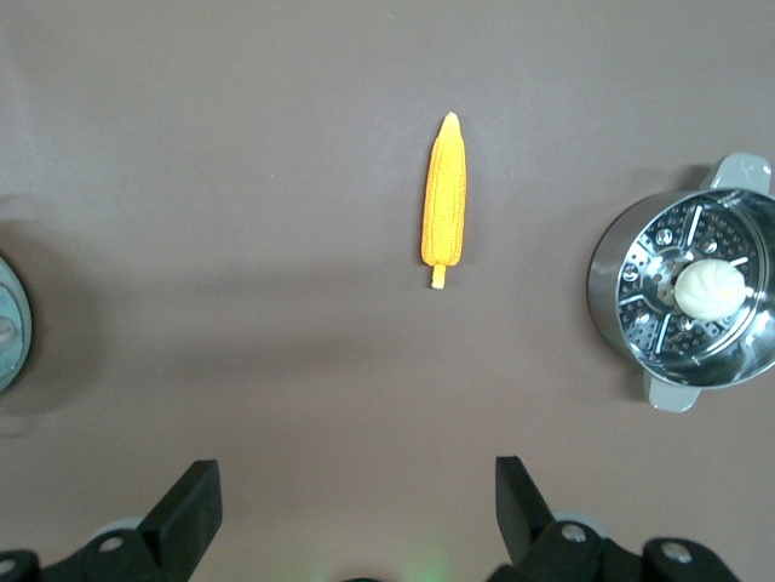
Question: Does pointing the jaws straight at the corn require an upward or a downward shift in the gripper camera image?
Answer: up

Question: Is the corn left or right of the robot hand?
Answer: right

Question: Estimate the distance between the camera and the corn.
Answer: 55.5 centimeters

